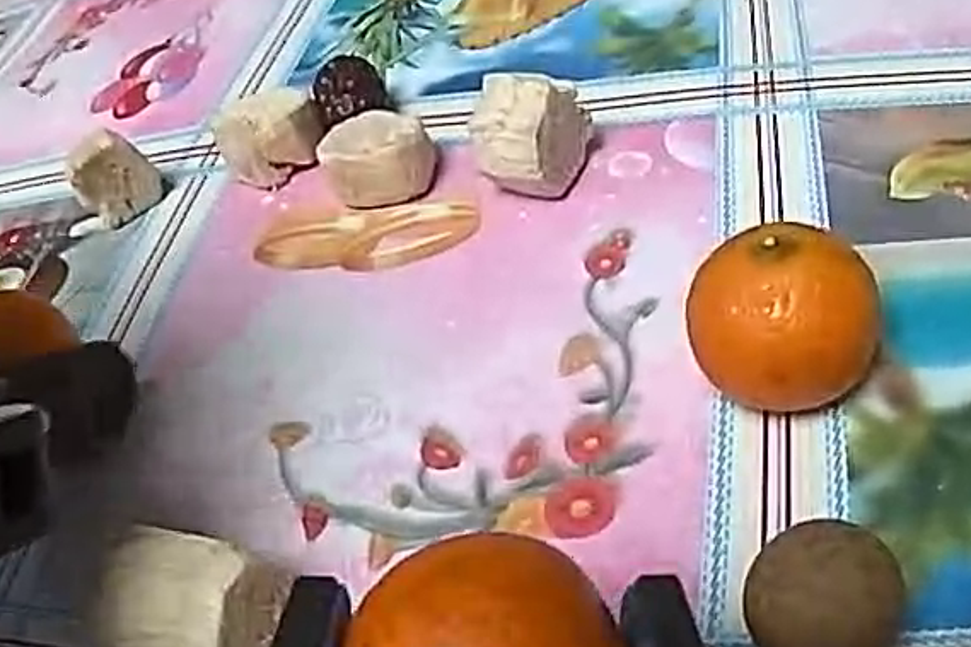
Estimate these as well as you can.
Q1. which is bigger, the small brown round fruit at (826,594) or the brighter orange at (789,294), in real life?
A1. The brighter orange.

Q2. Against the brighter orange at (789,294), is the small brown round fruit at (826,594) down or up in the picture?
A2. Down.

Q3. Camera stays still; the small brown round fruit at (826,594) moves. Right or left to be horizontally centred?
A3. Left.

